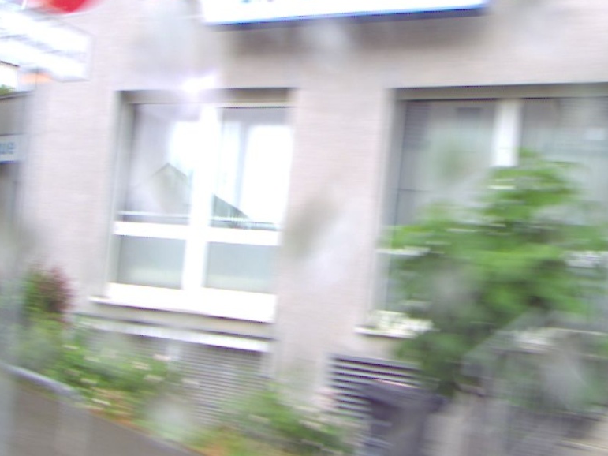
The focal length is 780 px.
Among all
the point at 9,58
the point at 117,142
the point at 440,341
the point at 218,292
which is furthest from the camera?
the point at 117,142

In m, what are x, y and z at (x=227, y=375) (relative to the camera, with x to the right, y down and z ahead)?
(-0.83, 1.56, 8.56)

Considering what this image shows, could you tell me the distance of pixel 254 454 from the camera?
19.1 feet

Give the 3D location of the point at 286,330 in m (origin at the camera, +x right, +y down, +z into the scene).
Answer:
(-0.17, 1.03, 8.12)

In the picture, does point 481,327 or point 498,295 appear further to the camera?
point 481,327

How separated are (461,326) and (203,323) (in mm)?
4011

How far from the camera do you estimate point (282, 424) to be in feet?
20.4

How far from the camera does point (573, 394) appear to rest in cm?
525

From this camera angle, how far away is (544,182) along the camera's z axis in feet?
18.8

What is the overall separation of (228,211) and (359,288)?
2278 mm

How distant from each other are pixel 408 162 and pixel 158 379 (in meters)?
3.30

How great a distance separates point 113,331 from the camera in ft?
27.1

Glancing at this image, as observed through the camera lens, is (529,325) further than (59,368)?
No

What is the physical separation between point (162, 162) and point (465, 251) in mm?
5729

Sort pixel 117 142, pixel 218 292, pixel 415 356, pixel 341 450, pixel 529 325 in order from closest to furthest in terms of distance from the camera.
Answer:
pixel 529 325 < pixel 415 356 < pixel 341 450 < pixel 218 292 < pixel 117 142

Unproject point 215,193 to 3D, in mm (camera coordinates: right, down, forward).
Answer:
(-1000, -354, 9273)

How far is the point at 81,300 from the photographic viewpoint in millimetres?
9512

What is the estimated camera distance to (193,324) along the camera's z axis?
28.5ft

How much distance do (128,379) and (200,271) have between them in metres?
2.13

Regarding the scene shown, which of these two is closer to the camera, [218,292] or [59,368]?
[59,368]

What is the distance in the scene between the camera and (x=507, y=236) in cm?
560

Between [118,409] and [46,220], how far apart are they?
365 cm

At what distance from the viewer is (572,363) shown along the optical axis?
17.6ft
